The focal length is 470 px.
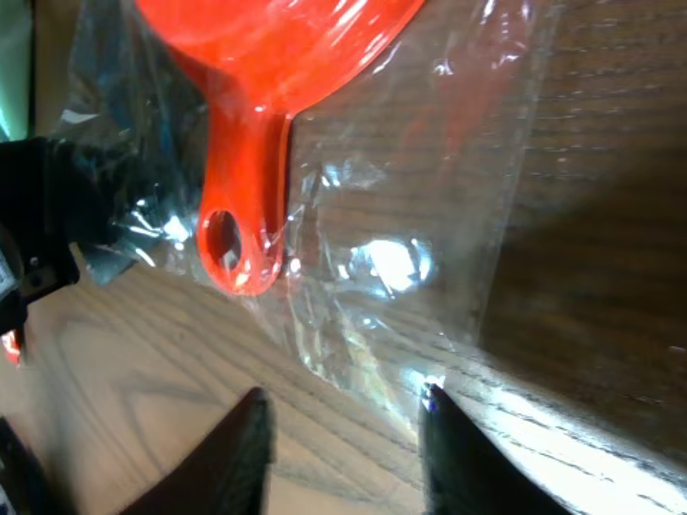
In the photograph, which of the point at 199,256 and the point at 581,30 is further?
the point at 199,256

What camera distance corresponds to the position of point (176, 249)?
0.577ft

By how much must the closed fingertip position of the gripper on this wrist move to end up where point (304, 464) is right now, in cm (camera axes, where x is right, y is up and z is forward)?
(-1.2, -3.7, 6.5)

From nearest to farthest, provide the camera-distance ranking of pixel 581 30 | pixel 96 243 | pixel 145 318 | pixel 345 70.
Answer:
1. pixel 581 30
2. pixel 345 70
3. pixel 96 243
4. pixel 145 318

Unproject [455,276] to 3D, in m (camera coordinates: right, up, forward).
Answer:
(0.026, -0.005, 0.110)

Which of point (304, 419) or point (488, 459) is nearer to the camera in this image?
point (488, 459)

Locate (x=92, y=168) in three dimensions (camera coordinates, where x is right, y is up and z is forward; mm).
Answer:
(-96, 34, 175)

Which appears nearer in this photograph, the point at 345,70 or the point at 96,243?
the point at 345,70

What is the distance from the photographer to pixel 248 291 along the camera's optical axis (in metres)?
0.16

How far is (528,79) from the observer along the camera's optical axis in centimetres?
9.2

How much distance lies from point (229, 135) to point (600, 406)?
0.396 feet

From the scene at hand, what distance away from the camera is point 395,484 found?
0.13 m

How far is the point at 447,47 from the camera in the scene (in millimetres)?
103

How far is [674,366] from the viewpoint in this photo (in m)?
0.08

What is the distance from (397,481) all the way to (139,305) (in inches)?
6.29

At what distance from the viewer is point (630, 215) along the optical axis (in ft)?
0.28

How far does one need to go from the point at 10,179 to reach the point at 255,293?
0.11 metres

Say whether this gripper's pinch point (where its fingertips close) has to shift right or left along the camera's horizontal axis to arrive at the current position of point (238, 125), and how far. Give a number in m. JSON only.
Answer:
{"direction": "left", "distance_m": 0.031}

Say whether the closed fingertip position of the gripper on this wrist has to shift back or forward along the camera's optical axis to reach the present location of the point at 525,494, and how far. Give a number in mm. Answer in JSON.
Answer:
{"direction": "back", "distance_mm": 39}

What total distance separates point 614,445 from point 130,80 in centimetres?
18.4

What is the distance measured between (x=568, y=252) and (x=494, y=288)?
0.02 metres

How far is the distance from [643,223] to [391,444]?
0.09m

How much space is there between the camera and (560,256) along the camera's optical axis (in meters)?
0.09

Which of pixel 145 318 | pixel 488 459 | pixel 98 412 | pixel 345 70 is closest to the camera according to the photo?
pixel 488 459

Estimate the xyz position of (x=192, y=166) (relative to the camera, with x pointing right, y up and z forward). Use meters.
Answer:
(-0.051, 0.031, 0.156)

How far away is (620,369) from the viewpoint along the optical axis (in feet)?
0.29

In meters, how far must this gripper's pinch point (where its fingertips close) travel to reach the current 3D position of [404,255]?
0.05
